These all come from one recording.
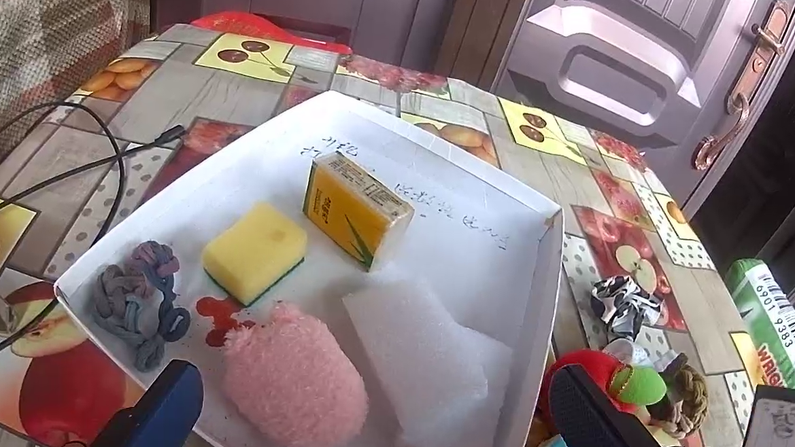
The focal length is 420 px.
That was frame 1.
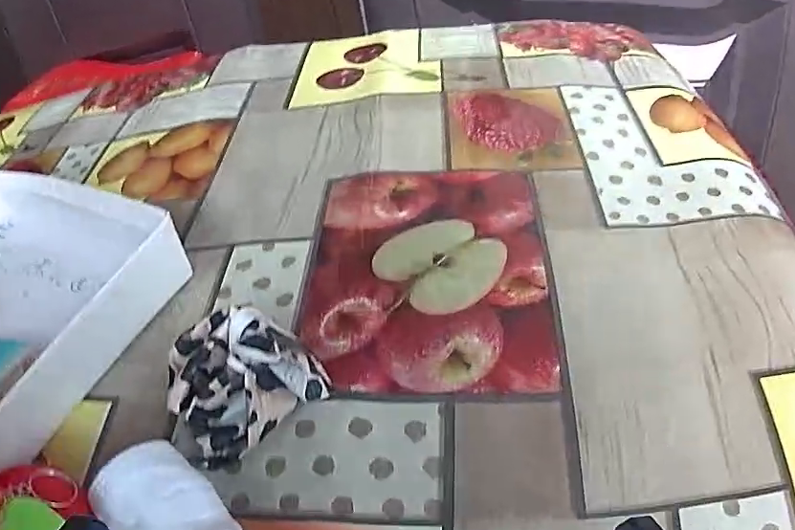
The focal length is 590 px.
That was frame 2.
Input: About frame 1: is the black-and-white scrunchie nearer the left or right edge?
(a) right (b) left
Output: (a)
